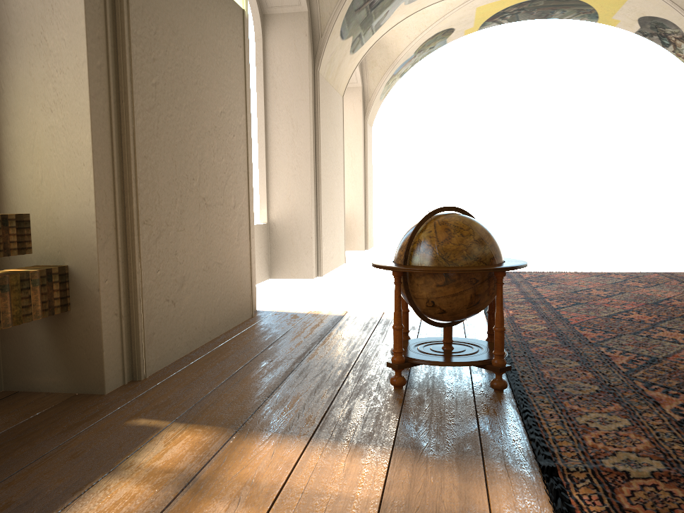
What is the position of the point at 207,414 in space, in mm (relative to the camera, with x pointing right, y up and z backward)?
(-956, -1121, -4405)

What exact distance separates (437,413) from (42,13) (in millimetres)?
4159

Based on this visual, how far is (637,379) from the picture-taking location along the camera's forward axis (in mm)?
5026

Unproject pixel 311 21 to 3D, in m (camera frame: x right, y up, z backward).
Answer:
(-0.60, 4.65, -12.48)

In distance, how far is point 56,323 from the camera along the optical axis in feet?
16.2

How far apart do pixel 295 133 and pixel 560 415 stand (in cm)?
929

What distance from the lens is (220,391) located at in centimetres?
497

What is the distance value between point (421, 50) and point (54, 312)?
1785 centimetres

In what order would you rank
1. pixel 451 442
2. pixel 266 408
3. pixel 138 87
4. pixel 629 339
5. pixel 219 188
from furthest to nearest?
pixel 219 188 > pixel 629 339 > pixel 138 87 > pixel 266 408 > pixel 451 442

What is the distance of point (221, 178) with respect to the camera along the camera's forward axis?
7.24 metres

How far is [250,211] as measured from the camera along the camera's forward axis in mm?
8265

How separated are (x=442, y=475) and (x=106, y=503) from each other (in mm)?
1738

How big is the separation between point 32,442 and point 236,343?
291 cm

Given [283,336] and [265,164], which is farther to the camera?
[265,164]

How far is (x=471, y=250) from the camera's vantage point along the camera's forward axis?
484 cm

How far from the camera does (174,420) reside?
14.1ft

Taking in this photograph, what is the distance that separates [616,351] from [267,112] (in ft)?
28.2

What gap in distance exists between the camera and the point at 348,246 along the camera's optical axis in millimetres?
20465

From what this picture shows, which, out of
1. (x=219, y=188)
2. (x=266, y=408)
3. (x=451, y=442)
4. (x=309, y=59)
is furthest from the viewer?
(x=309, y=59)

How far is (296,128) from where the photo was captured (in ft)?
40.9

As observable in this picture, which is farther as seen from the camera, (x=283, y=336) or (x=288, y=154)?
(x=288, y=154)

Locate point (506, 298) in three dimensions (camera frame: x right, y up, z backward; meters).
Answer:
(2.51, -0.64, -9.56)

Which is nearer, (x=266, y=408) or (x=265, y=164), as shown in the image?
(x=266, y=408)
